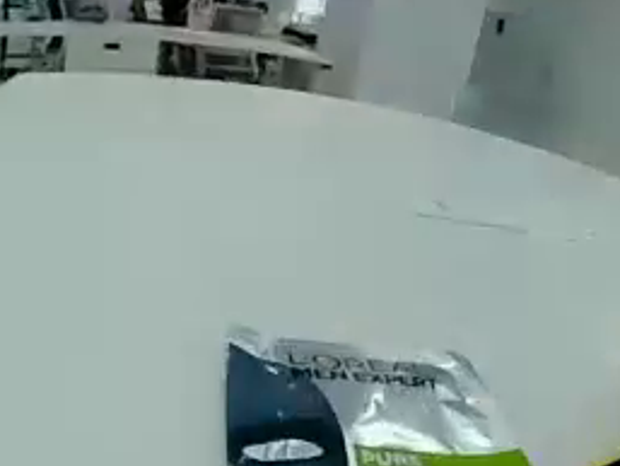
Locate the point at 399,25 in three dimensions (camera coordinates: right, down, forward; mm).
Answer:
(496, -1116, 2556)

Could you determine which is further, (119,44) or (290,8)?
(290,8)

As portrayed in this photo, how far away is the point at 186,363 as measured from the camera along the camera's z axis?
19.2 cm

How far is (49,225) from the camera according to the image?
271mm

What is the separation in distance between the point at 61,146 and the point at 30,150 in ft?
0.101

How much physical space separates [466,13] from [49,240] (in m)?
2.872

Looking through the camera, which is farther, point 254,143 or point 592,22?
point 592,22

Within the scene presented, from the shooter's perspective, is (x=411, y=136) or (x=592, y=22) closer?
(x=411, y=136)

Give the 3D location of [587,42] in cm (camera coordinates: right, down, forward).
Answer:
(165.1, -116.9, 255.5)

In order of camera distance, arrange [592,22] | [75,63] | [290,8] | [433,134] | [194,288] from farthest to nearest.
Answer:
[290,8] > [592,22] > [75,63] > [433,134] > [194,288]

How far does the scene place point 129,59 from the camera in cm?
202.4

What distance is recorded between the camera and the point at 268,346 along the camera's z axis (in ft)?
0.696

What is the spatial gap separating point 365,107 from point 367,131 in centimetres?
25.7

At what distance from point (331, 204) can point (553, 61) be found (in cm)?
303.3

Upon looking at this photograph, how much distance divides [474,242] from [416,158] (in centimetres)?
25.8

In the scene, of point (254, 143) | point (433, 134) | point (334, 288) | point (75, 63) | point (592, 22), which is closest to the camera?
point (334, 288)

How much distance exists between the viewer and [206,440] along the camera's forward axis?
0.157 m

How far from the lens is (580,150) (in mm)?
2647

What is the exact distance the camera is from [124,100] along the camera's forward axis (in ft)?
2.056

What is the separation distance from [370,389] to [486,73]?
3.611 meters

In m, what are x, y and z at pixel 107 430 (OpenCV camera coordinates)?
(-0.066, 0.065, 0.150)

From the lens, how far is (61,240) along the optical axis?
0.851 ft

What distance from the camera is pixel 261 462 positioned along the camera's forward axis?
153mm
